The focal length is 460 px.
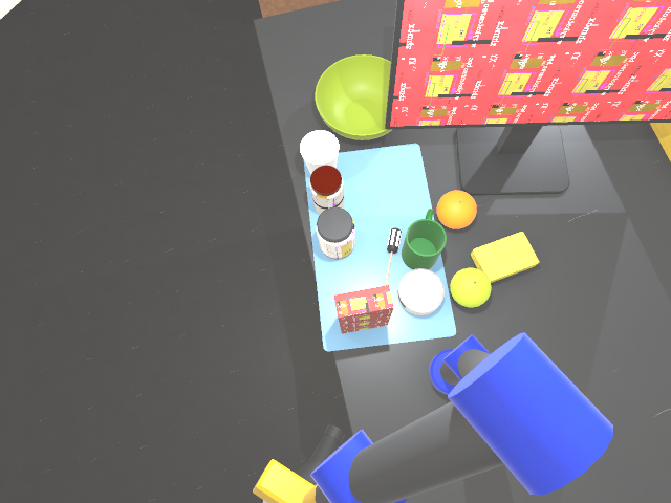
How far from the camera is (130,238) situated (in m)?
1.963

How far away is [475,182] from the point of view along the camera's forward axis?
95.1 centimetres

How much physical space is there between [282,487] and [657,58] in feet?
2.585

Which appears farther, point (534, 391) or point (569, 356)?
point (569, 356)

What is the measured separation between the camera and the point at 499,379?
0.795 feet

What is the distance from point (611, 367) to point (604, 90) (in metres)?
0.482

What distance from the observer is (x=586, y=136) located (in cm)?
98.4

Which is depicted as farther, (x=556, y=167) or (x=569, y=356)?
(x=556, y=167)

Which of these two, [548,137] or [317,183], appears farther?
[548,137]

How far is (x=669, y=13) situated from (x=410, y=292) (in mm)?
552

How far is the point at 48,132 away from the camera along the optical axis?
7.054ft

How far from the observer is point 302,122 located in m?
1.028

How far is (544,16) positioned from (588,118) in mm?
293

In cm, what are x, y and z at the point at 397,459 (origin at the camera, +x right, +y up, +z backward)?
(4.4, -14.6, -32.4)

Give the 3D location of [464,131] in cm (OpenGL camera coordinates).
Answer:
(27.7, 25.7, -99.0)

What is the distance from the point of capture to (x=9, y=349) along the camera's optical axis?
6.024ft

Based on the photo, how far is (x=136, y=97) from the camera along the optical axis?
2.188 meters
